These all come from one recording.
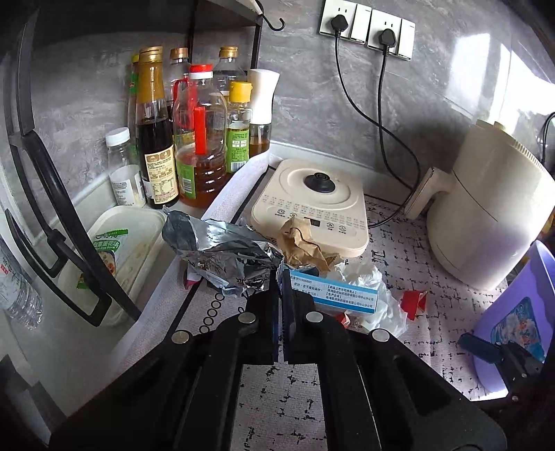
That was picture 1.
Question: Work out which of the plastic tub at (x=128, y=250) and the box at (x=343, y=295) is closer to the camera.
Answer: The box sits closer.

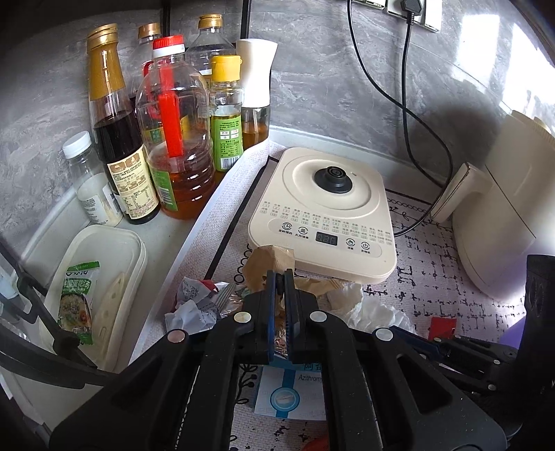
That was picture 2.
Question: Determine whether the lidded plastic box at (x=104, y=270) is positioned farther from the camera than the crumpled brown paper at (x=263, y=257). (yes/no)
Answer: yes

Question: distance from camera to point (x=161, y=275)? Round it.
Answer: Close to 20 centimeters.

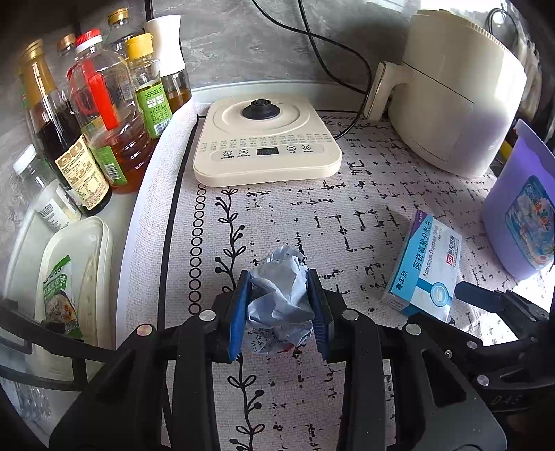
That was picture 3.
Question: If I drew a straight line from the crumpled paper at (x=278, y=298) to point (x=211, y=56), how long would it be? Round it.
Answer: I'd say 39 centimeters.

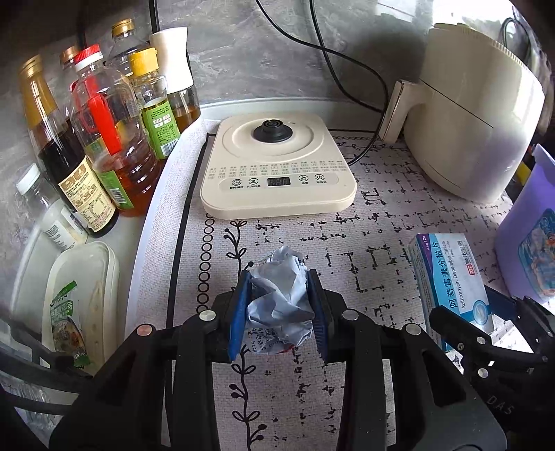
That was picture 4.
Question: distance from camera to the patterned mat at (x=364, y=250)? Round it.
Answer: 20 centimeters from the camera.

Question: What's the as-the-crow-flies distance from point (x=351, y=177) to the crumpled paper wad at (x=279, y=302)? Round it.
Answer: Around 18 centimeters, point to point.

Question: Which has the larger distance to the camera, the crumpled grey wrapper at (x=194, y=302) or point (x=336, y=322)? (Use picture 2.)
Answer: That's the crumpled grey wrapper at (x=194, y=302).

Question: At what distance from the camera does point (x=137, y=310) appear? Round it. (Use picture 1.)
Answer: Estimated at 15 centimeters.

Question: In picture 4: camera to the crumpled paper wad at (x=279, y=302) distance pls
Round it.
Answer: The crumpled paper wad at (x=279, y=302) sits about 10 centimeters away.

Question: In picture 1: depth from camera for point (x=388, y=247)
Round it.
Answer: The camera is 31 centimeters from point (x=388, y=247).

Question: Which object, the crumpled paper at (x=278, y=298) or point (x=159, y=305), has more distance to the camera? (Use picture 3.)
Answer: It would be point (x=159, y=305).

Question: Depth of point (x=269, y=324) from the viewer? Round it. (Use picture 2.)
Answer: Point (x=269, y=324) sits about 8 centimeters away.

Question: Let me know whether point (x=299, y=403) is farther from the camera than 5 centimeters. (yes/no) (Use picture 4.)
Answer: yes

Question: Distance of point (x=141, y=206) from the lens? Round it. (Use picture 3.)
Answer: I'd estimate 18 centimeters.

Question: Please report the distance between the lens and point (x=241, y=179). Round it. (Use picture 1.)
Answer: 36 centimeters, roughly.

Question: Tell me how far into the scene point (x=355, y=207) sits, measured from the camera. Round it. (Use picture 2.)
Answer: I'd say 26 centimeters.

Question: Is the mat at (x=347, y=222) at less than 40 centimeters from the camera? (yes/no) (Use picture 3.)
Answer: yes

